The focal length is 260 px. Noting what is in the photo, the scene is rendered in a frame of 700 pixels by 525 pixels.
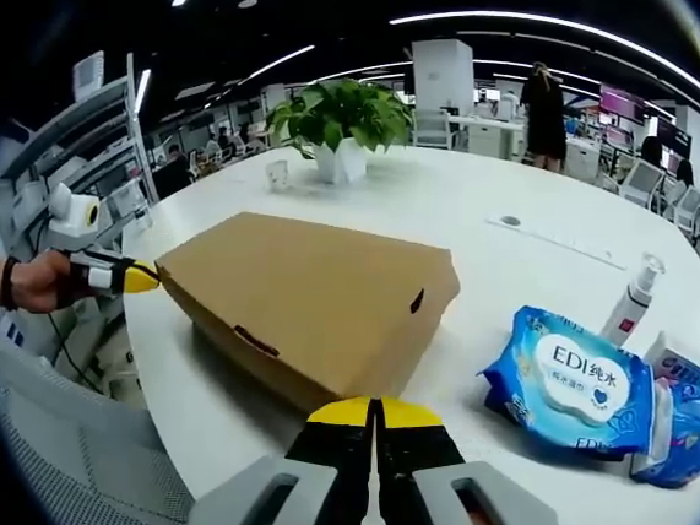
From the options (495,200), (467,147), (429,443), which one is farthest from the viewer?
(467,147)

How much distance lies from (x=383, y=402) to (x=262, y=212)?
0.593 metres

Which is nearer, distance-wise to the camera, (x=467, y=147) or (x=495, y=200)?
(x=495, y=200)

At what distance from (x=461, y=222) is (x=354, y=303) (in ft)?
1.185

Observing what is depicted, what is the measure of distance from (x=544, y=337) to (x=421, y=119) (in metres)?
3.396

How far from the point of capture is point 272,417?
0.196 meters

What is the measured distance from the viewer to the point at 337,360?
0.117m

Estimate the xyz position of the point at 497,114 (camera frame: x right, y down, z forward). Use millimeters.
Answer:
(2759, -2948, 3861)

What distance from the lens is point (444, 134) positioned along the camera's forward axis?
2.813 meters

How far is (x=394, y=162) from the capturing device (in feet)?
2.824

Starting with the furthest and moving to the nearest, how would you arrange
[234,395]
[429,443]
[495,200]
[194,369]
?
[495,200] > [194,369] > [234,395] > [429,443]

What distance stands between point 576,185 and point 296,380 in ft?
3.205

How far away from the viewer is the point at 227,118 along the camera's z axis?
503.6cm

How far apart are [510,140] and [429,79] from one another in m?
2.731

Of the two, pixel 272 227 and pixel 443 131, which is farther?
pixel 443 131

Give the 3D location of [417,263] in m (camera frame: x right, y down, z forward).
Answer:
(0.049, 0.000, 0.184)

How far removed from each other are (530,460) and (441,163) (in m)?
0.862

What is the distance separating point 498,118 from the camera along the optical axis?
385.0cm

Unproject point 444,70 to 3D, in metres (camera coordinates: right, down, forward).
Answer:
(1.761, -3.909, 3.915)

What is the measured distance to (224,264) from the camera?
0.698 feet

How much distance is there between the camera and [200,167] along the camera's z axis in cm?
441.4

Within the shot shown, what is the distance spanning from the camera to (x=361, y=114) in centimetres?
57.0

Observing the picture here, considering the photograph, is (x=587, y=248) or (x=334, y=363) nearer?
(x=334, y=363)
